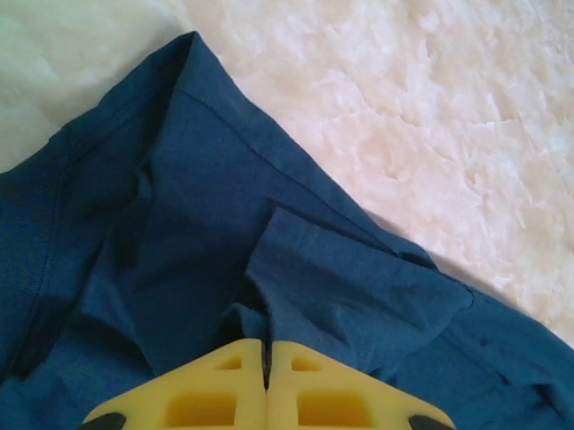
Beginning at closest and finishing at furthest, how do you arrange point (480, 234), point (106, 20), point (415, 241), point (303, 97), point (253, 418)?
point (253, 418) → point (106, 20) → point (303, 97) → point (415, 241) → point (480, 234)

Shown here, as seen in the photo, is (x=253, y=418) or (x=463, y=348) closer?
(x=253, y=418)

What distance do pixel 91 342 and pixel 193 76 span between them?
12.5 centimetres

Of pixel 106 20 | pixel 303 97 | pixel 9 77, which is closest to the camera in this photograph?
pixel 9 77

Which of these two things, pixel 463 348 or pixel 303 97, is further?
pixel 463 348

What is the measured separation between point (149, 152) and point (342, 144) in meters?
0.13

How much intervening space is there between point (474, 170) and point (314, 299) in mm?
198

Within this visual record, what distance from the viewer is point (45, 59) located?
0.19 metres

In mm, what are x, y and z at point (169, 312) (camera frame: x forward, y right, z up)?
(196, -51, -42)

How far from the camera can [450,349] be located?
30.6cm

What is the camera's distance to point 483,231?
13.89 inches

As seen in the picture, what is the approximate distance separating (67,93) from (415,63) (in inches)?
9.50

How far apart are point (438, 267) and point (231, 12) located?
0.21m

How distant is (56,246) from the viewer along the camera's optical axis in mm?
179

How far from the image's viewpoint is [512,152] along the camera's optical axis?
15.36 inches

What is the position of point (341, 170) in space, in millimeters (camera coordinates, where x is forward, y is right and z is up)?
(278, 32, 27)

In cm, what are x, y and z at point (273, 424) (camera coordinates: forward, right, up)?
(6.4, -0.2, -2.9)

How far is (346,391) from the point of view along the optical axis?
7.3cm

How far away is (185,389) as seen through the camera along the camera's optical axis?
0.235ft

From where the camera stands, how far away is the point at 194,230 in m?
0.21

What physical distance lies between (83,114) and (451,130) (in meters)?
0.26

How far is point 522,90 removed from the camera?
0.41 metres
